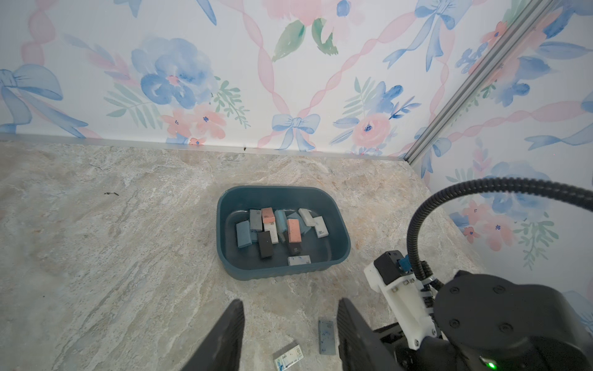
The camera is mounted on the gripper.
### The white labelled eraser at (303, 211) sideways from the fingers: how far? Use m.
Estimate: 0.026 m to the right.

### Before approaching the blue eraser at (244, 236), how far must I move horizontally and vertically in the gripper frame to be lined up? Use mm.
Go 89 mm to the left and 159 mm down.

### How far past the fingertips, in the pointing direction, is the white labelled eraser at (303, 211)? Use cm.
Roughly 33.7 cm.

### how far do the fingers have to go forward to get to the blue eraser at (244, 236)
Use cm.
24.3 cm from the fingertips.

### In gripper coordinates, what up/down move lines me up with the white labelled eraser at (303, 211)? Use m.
It's 0.170 m down.

